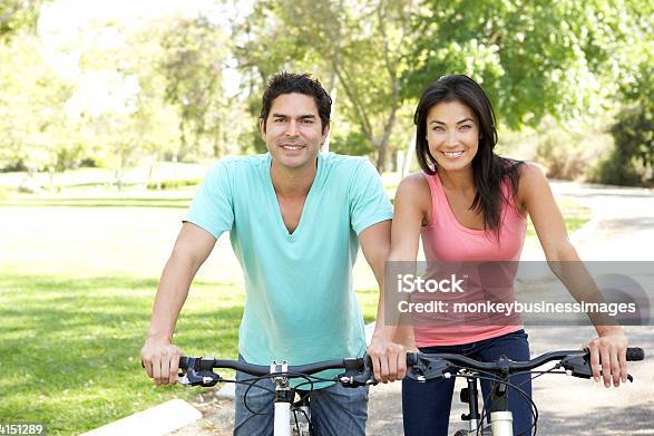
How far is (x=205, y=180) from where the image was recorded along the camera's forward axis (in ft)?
11.1

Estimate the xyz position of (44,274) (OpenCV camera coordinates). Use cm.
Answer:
(-451, 91, 1544)

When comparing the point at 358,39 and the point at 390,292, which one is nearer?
the point at 390,292

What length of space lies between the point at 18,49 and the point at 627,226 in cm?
2440

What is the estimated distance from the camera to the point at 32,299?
1243 cm

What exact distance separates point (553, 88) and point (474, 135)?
2119 centimetres

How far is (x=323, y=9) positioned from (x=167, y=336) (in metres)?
25.8

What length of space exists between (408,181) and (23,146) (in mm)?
42853

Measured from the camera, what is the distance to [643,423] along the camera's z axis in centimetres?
622

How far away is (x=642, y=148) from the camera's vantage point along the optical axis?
42366mm

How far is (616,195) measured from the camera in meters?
34.7

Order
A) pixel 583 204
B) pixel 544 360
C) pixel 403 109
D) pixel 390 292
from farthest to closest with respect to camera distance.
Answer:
pixel 403 109
pixel 583 204
pixel 390 292
pixel 544 360

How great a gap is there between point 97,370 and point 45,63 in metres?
36.1

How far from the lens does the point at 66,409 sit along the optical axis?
659 cm

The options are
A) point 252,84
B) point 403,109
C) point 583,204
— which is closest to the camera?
point 583,204

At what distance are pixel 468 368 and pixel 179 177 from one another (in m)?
73.9

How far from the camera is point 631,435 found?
597 centimetres

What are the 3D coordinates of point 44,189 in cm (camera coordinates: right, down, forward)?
(-2092, -214, 7160)

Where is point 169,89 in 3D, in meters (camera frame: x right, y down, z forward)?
(-5.87, -4.78, 36.19)

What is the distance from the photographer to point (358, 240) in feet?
11.3

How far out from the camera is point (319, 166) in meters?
3.39

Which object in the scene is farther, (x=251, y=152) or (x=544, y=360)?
(x=251, y=152)

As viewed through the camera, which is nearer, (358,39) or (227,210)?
(227,210)
